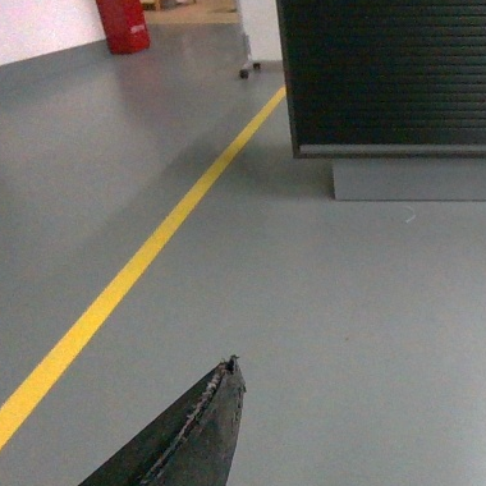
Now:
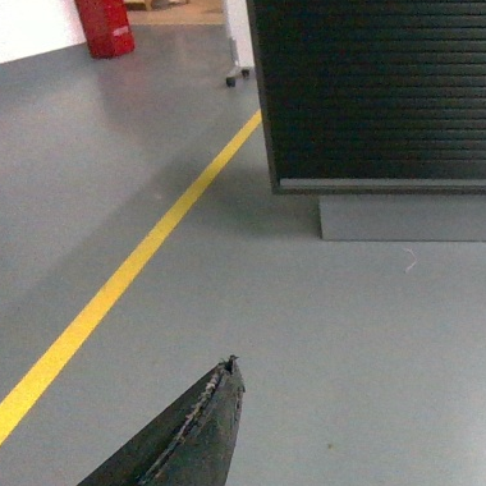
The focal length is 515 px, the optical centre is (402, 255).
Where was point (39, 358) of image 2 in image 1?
[105, 289]
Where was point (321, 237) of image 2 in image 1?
[334, 198]
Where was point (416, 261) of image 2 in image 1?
[418, 217]
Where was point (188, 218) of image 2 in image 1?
[217, 185]
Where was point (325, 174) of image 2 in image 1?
[340, 141]
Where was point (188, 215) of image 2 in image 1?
[217, 183]
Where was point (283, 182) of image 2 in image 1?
[302, 147]
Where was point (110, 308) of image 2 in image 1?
[159, 253]
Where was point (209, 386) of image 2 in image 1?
on the gripper
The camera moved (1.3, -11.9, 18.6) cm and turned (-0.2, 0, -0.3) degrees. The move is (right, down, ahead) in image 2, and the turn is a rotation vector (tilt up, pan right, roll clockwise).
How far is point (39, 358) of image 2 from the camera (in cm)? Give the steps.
Same point in image 1: (105, 289)
Lens distortion: too large to triangulate
Estimated depth ≈ 91.2 cm
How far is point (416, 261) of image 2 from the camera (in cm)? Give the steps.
Same point in image 1: (418, 217)
Lens distortion: small
With the camera's turn undone = (418, 217) rotated by (0.2, 0, 0.3) degrees = (418, 215)
Parallax in y = 215 - 261 = -46 px
Pixels from centre = 215 - 255 = -40 px
Depth = (focal length × move down - pixels from centre × move ahead) / parallax = (515 × (-11.9) - (-40) × 18.6) / (-46) = (-6128.5 - (-744)) / (-46) = -5384.5 / (-46) = 117.1 cm
